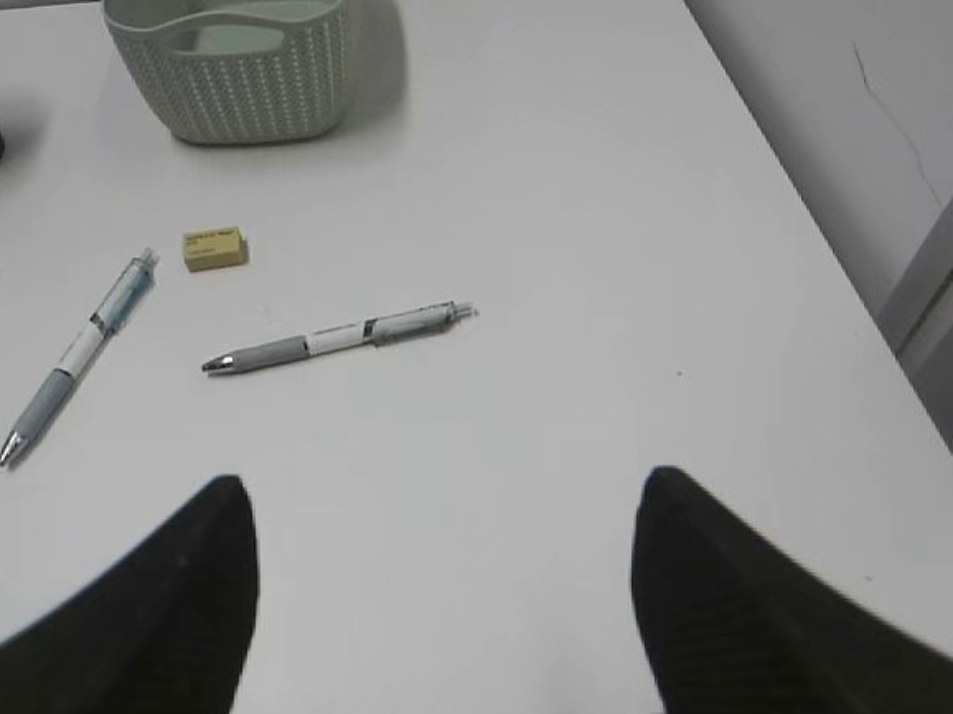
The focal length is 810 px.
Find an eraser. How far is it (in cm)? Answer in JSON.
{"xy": [216, 248], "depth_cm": 46.1}
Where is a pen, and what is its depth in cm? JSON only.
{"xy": [107, 320], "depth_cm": 43.3}
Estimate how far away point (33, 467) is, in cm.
38.7
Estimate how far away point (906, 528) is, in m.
0.363
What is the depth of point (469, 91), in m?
0.565
